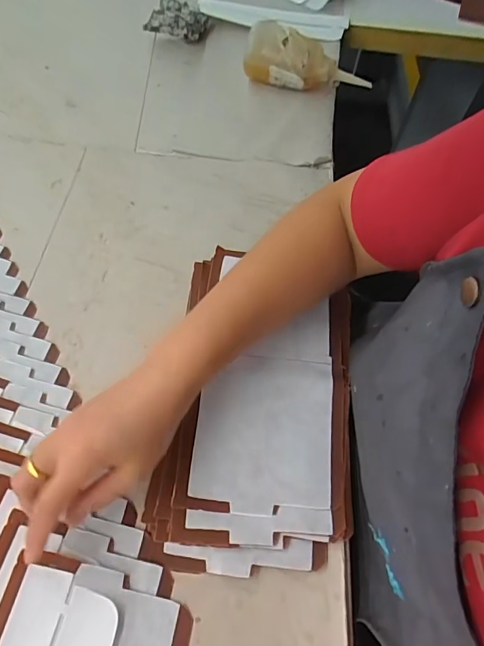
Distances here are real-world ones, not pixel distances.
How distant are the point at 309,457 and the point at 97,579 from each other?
0.565 ft

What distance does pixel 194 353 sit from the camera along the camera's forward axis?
305 mm

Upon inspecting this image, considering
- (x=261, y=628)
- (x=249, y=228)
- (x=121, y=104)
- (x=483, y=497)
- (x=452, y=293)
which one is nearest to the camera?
(x=483, y=497)

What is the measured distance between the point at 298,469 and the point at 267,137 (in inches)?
15.41

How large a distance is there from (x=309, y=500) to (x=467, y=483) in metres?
0.140

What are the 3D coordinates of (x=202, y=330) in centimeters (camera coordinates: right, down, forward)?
(-2.8, 0.6, 31.2)

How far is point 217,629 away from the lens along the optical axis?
0.297 meters

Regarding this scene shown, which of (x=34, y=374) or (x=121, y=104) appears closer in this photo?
(x=34, y=374)

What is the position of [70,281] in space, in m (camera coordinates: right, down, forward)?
(-0.169, -0.041, 0.437)

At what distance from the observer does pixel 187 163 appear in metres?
0.522

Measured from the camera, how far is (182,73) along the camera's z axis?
1.986ft

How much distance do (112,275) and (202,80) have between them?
0.312m

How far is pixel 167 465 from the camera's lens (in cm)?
33.5

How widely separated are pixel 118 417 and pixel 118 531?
0.329ft

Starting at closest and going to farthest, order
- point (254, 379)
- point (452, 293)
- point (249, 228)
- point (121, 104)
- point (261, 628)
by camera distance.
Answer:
point (452, 293)
point (261, 628)
point (254, 379)
point (249, 228)
point (121, 104)

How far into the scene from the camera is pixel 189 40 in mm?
630

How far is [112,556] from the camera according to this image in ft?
1.025

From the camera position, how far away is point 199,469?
33.3 cm

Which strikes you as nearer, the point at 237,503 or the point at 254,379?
the point at 237,503

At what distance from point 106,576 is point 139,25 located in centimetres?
67.4

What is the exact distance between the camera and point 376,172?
1.031 ft

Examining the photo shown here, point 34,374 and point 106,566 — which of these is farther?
point 34,374

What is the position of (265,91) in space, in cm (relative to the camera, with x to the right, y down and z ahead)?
(3.0, -30.2, 57.9)
